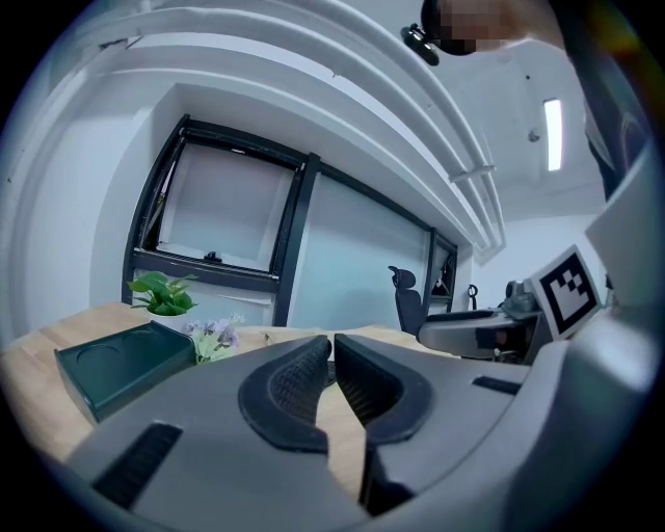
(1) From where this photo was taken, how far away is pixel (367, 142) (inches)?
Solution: 35.3
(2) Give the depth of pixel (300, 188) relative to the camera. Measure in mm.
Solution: 925
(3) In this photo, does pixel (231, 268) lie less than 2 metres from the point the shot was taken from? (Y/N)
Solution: Y
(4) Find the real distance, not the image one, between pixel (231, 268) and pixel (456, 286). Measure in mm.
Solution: 3142
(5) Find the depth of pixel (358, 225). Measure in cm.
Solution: 128.7
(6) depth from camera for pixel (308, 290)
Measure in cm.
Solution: 107.3
